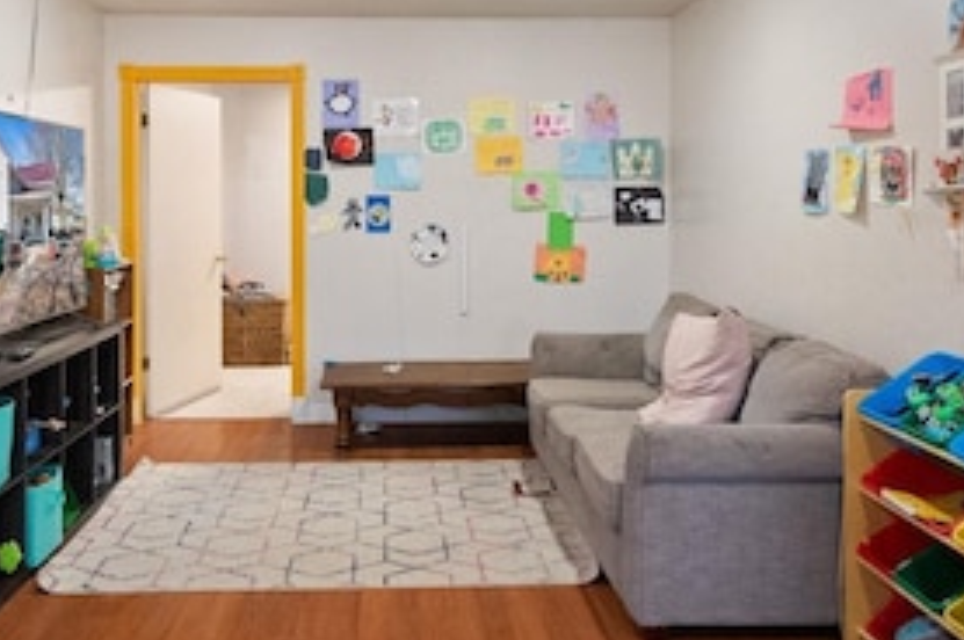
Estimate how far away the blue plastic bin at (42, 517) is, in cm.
310.5
